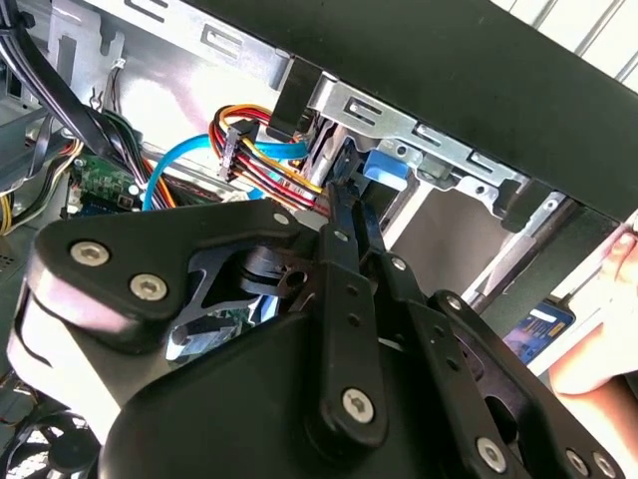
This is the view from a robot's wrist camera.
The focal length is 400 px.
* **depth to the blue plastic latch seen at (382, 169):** 14.2 cm
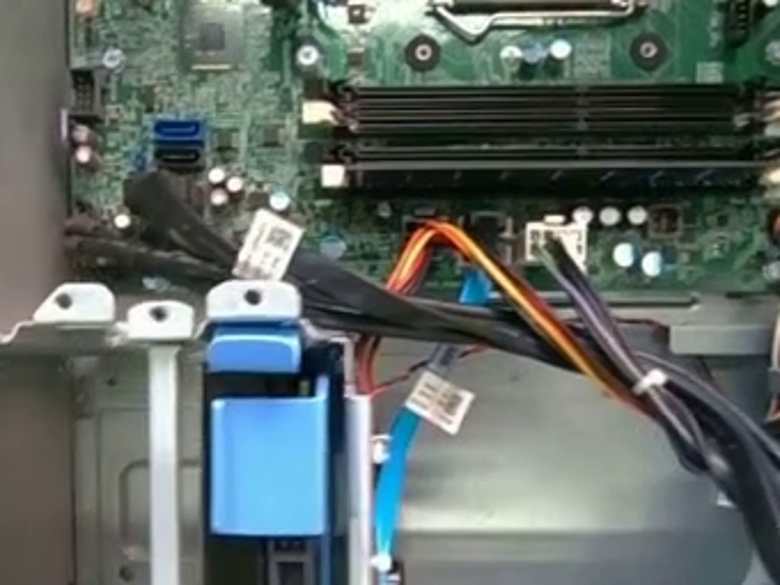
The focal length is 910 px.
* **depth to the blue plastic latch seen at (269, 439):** 17.2 cm
